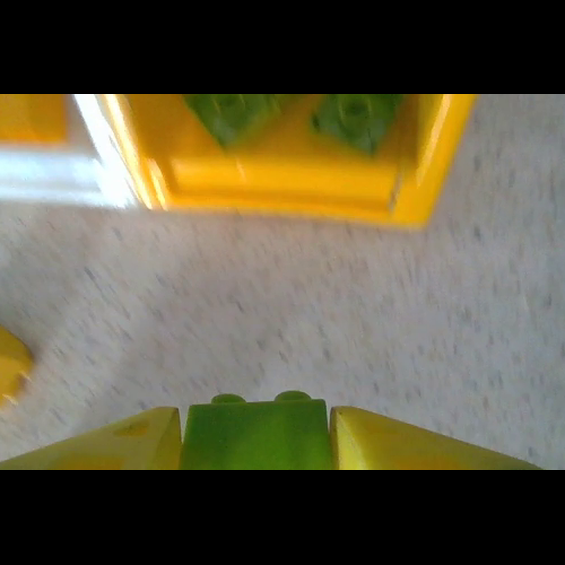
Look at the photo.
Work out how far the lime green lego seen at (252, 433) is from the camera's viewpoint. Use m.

0.09

